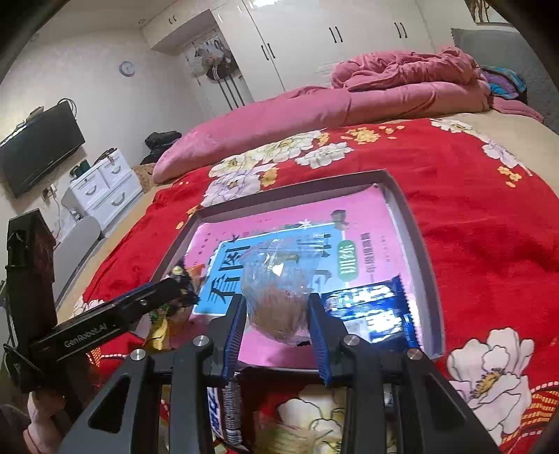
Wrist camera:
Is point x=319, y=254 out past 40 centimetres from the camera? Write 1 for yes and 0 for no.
0
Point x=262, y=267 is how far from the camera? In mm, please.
Around 108 millimetres.
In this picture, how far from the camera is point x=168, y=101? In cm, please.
Looks like 209.0 centimetres.
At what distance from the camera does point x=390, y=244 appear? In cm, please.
19.0 centimetres or so.
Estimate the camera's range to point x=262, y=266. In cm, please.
Around 10.8 centimetres.
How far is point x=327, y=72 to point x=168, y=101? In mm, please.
Estimated: 2003 millimetres.
